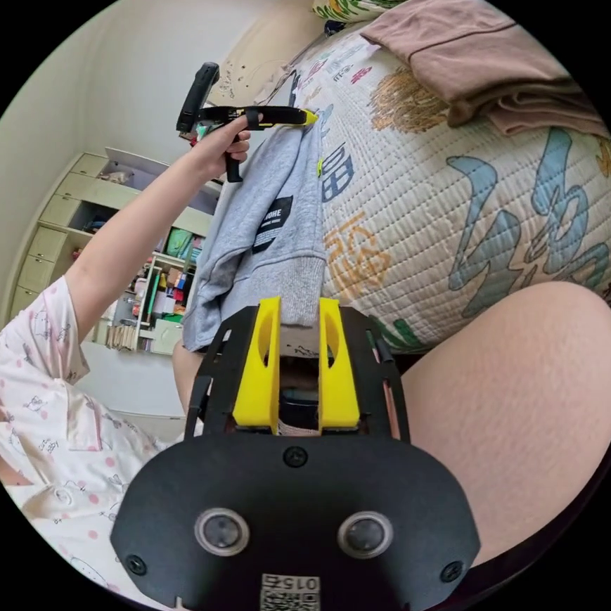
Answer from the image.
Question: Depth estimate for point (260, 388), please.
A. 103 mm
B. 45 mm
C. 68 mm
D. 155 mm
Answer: C

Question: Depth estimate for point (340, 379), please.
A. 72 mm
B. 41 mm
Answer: A

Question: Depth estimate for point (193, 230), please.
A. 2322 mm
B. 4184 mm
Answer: A

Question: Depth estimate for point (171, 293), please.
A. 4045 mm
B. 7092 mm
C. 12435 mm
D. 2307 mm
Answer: D

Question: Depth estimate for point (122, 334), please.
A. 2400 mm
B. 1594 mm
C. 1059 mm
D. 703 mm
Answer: B

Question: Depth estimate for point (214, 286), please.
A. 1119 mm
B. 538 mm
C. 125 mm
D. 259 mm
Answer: D

